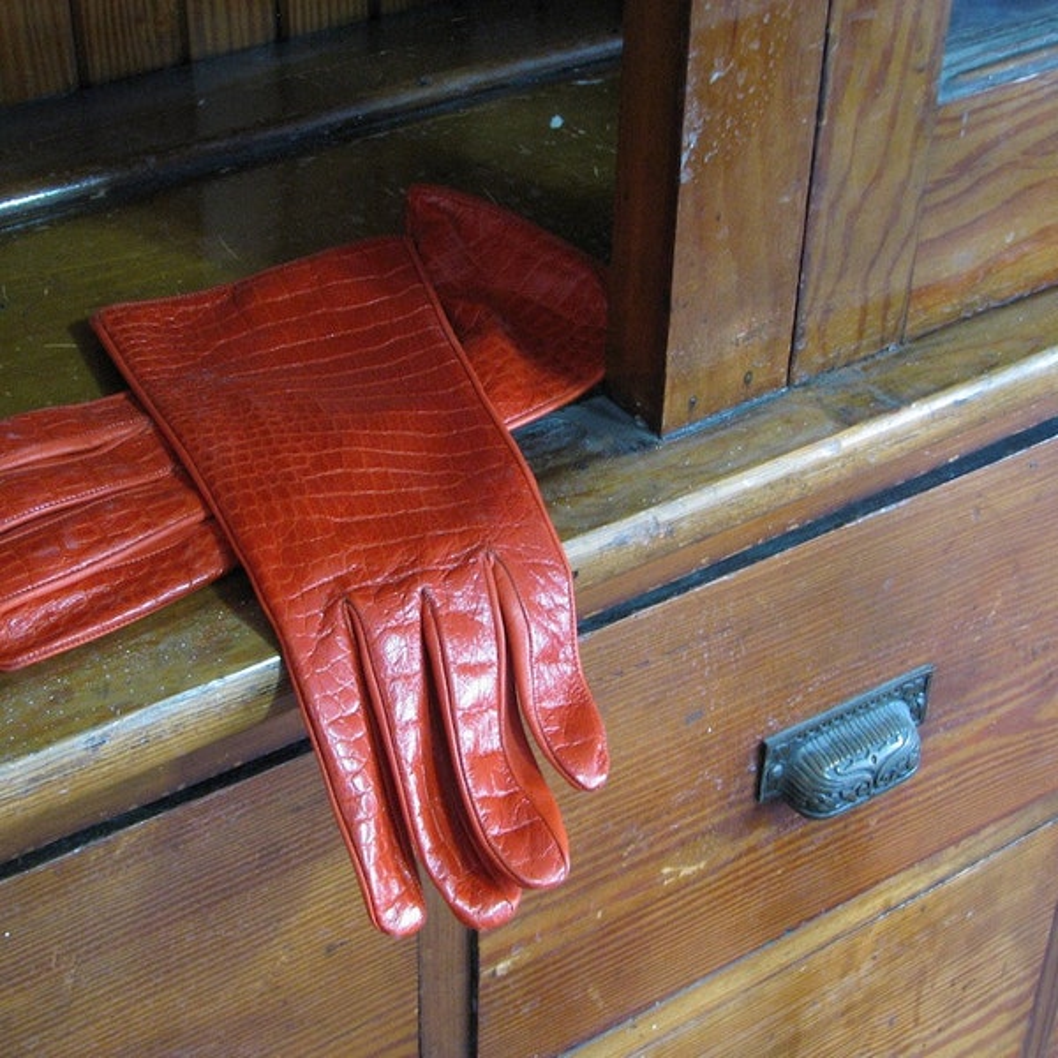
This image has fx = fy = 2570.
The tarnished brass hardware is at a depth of 40.9 in.
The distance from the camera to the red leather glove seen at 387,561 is 34.2 in.
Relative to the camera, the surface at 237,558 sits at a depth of 34.5 in.
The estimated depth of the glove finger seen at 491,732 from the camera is 34.5 in.
